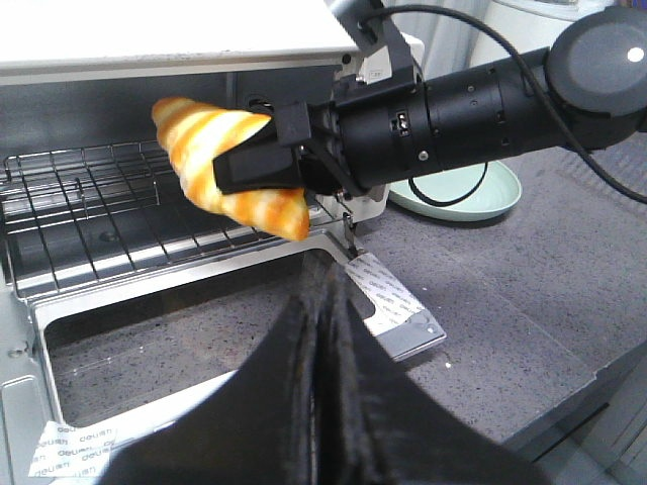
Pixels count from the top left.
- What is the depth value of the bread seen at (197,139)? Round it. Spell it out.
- Thirty-three centimetres
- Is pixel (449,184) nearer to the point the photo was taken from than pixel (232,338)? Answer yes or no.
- No
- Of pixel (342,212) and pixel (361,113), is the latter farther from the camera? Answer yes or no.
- No
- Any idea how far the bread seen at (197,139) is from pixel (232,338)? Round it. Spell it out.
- Sixteen centimetres
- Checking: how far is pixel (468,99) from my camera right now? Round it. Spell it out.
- Twenty-seven centimetres
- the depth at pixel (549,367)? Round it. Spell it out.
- Forty centimetres
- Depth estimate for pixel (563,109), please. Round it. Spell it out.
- Twenty-six centimetres
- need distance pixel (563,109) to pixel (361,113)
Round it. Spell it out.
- Eleven centimetres
